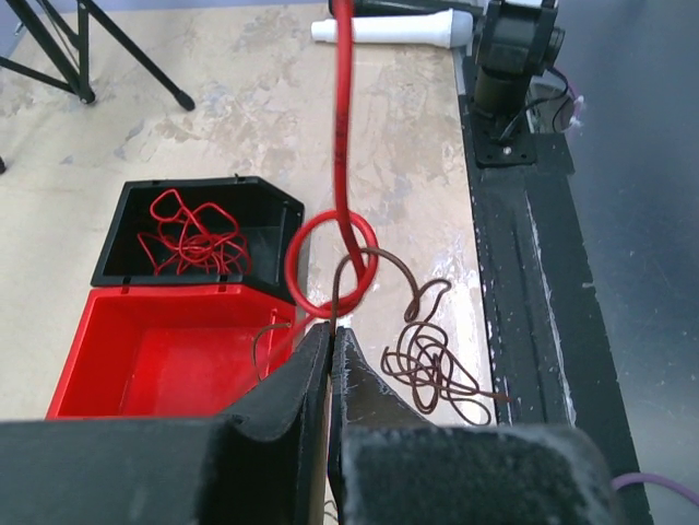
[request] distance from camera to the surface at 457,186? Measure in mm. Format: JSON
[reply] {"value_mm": 505}
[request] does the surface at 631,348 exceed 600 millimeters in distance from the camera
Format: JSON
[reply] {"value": false}
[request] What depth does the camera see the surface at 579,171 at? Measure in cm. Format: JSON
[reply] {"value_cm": 49.8}
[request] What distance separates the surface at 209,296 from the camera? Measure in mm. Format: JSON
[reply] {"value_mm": 371}
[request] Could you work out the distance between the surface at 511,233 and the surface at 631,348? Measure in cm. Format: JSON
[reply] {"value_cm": 16.0}
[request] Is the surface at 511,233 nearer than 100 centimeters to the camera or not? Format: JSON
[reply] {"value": true}
